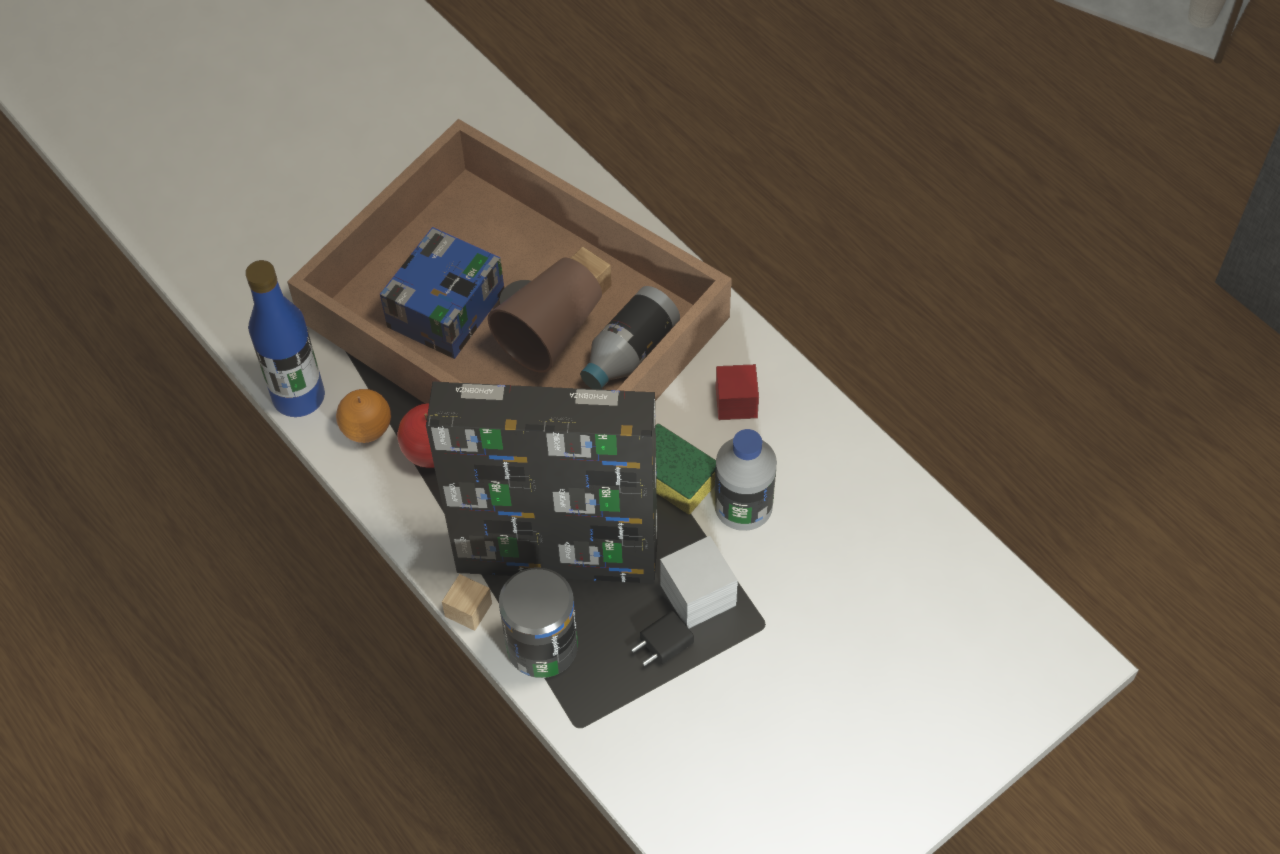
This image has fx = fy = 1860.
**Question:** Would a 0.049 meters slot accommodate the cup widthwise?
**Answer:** No

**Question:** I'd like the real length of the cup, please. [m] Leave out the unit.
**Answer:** 0.13

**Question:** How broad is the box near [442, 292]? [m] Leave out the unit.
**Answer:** 0.11

